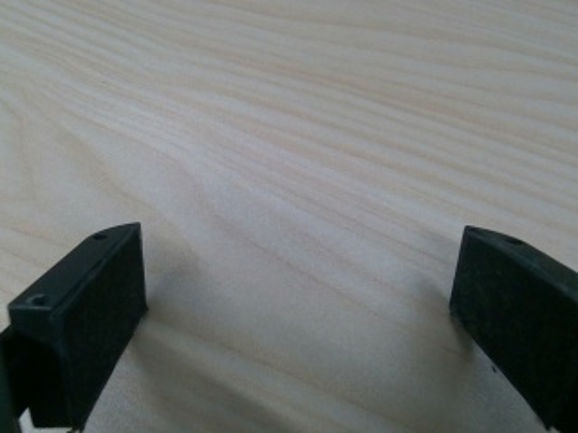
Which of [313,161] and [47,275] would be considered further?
[313,161]

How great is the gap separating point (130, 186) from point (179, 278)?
0.034m

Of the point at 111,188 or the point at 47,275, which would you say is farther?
the point at 111,188

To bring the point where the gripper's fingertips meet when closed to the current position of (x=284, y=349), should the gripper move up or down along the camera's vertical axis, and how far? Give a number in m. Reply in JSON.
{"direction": "down", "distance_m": 0.026}

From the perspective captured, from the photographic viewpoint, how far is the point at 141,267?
87 millimetres

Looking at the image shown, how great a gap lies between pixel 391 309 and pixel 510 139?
0.243ft

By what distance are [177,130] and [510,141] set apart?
109mm

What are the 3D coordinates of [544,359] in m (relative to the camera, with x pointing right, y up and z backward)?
(0.042, -0.024, -0.067)

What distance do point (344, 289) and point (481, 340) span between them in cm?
3.3

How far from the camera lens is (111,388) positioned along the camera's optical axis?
0.089 metres

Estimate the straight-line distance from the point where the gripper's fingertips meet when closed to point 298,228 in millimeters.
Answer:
4

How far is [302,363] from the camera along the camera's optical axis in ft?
0.311

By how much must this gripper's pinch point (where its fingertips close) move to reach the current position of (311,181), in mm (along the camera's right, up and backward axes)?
(6, 17, -8)

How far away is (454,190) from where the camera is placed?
0.122 meters

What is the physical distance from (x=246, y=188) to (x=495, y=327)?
0.237 ft

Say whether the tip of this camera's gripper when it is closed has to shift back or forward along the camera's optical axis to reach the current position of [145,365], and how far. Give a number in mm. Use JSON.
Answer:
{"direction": "back", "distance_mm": 21}

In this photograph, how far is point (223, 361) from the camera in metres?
0.093

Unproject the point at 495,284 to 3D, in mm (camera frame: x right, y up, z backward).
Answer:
(39, -13, -78)

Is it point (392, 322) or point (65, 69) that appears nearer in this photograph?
point (392, 322)

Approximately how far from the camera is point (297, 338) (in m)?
0.097

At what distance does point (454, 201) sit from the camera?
120mm

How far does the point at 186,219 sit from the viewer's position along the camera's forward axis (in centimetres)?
11.2

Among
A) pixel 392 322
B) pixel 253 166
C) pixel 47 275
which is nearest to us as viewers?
pixel 47 275

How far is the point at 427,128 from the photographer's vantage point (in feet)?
0.439

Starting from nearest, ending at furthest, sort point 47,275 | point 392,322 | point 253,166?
1. point 47,275
2. point 392,322
3. point 253,166

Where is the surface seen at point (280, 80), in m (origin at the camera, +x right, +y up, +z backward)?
(-0.003, 0.049, -0.141)

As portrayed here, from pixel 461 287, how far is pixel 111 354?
3.04 inches
